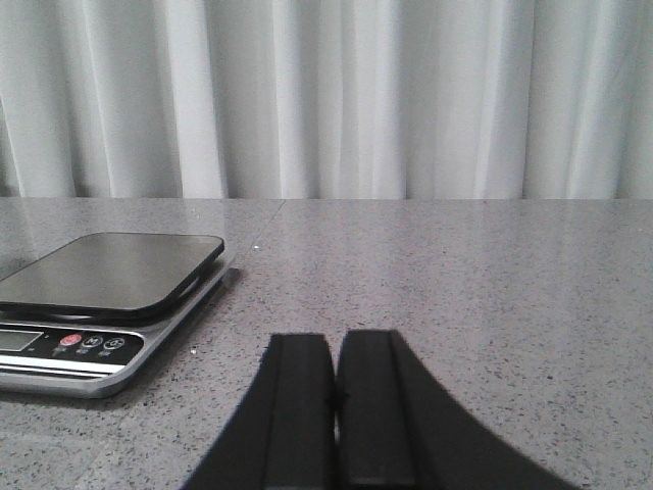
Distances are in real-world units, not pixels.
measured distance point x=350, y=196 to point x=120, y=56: 37.5 cm
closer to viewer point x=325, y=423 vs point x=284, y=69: point x=325, y=423
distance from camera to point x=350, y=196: 73.5 cm
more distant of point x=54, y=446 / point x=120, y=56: point x=120, y=56
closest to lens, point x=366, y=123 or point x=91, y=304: point x=91, y=304
